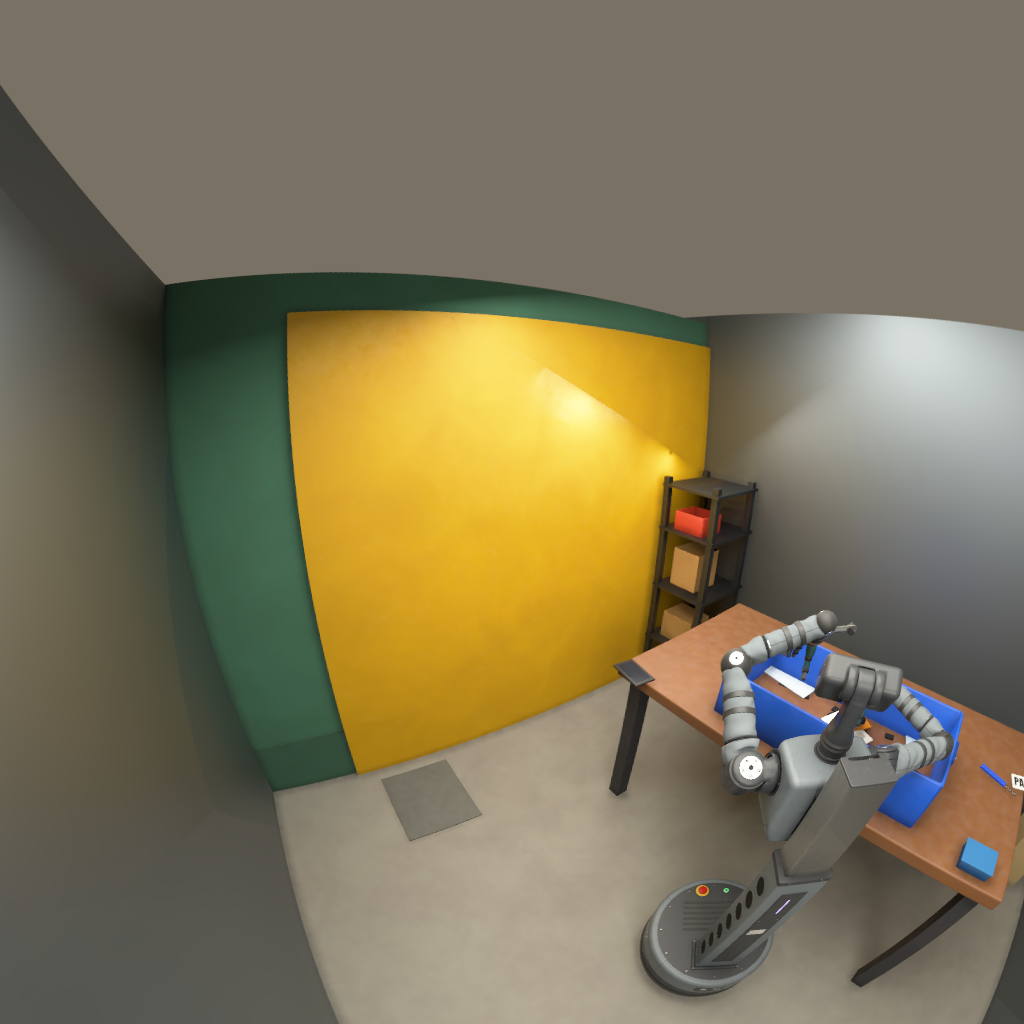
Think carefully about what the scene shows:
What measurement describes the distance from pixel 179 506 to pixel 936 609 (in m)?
3.168

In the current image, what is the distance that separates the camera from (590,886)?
1266mm

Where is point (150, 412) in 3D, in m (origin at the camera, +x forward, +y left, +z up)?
(0.961, 1.055, 0.290)

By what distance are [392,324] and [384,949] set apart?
2272mm

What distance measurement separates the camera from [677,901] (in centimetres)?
99.7

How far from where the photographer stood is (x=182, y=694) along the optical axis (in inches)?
34.70

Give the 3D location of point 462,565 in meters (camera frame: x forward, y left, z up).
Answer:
(1.839, 0.208, -0.225)

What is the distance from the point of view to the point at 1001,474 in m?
1.018

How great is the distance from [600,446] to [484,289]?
0.909 metres

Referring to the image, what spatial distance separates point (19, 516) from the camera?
1.033ft

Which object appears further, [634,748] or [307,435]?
[634,748]

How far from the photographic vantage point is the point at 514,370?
1.738m

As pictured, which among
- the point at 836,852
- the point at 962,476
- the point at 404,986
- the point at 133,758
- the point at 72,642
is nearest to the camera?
the point at 72,642

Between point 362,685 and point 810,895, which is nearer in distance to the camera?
point 810,895

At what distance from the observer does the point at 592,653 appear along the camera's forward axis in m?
2.418

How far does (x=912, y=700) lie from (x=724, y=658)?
0.642m

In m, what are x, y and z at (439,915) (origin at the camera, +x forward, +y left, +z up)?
(1.136, 0.269, -1.498)

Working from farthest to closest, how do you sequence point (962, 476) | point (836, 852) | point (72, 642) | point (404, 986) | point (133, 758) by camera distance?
point (962, 476)
point (404, 986)
point (836, 852)
point (133, 758)
point (72, 642)

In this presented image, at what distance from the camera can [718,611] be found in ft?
8.410

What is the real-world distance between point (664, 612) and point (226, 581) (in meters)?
2.309

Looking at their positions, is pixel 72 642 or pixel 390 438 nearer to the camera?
pixel 72 642

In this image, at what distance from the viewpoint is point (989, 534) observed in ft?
3.582

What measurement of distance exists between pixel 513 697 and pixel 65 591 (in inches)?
82.15
